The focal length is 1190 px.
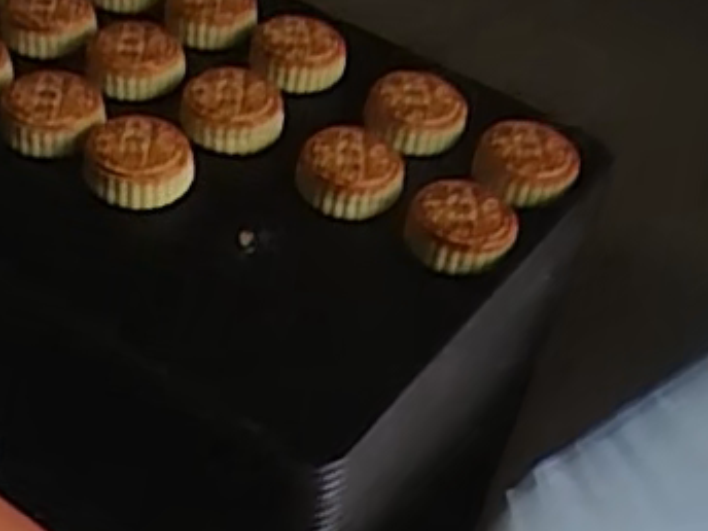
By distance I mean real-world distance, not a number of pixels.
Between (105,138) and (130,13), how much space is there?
0.230m

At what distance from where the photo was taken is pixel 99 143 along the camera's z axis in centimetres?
82.2

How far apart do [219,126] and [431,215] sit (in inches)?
6.98

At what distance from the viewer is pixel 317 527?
0.676m

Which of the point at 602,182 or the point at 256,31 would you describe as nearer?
the point at 602,182

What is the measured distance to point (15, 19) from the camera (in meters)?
0.959

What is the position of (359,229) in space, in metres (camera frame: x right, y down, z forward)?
(0.003, -0.025, 0.839)

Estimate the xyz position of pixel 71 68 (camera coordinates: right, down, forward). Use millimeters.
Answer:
(-223, -155, 934)

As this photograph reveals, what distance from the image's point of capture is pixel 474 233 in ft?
2.657

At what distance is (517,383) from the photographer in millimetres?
870

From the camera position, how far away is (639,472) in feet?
2.521

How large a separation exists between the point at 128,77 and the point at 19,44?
10.7 centimetres

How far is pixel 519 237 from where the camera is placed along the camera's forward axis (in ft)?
2.650

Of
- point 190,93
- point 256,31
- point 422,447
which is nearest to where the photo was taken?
point 422,447

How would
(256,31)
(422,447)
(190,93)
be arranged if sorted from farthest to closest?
(256,31) > (190,93) > (422,447)

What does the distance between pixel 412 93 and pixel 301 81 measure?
86 mm

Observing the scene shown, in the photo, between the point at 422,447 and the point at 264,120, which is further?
the point at 264,120

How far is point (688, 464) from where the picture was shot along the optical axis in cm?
77.2

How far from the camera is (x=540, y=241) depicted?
789 mm

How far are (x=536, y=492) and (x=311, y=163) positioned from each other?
27.6 centimetres

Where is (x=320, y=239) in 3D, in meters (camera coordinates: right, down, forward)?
(-0.024, -0.018, 0.840)

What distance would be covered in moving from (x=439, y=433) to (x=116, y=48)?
386 millimetres

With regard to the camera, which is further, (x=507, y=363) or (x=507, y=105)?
(x=507, y=105)
